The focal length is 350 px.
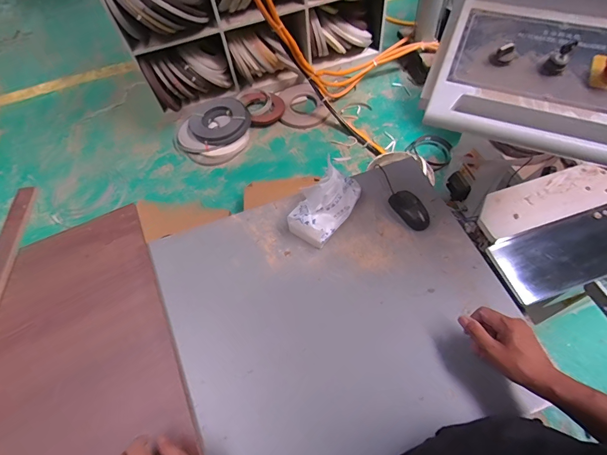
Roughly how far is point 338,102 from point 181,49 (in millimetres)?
954

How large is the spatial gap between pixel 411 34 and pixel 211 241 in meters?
1.990

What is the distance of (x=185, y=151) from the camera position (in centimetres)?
214.2

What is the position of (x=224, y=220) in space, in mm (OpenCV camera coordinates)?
(-190, -16, 848)

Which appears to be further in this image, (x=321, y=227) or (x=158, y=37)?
(x=158, y=37)

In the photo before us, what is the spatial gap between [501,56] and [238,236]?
603mm

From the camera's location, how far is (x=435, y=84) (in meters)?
0.560

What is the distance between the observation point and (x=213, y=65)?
2092mm

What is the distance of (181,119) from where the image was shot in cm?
218.1

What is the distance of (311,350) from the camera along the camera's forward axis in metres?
0.681

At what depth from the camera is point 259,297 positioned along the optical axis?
2.395 ft

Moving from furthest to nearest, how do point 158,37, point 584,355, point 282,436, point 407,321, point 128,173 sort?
point 128,173, point 158,37, point 584,355, point 407,321, point 282,436

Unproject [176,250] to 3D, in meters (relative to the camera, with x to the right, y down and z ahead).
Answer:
(-0.289, 0.052, 0.798)

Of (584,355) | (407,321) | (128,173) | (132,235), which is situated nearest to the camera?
(407,321)

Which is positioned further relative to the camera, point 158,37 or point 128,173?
point 128,173

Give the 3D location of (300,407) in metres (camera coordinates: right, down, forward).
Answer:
(-0.006, 0.327, 0.638)

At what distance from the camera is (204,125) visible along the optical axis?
2122mm

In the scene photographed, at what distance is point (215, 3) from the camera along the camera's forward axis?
1819 millimetres

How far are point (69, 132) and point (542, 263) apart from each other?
261.8cm

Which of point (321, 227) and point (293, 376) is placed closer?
point (293, 376)

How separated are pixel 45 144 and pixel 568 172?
267.2 cm

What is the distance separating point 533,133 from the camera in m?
0.492

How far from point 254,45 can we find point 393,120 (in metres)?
0.932
